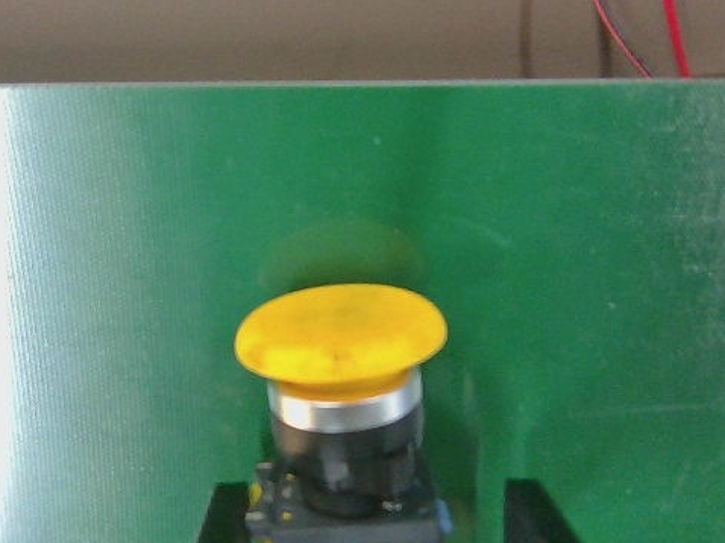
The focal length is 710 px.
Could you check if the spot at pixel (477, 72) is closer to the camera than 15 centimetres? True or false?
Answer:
False.
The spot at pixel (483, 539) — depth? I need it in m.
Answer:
Close to 0.160 metres.
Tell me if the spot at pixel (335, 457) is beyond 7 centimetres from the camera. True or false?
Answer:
True.
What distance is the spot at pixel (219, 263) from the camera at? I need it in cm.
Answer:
Approximately 14.6 centimetres.
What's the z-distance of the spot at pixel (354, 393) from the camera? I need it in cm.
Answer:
12.6 centimetres.
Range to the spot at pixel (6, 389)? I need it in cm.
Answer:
Its depth is about 15.0 centimetres.
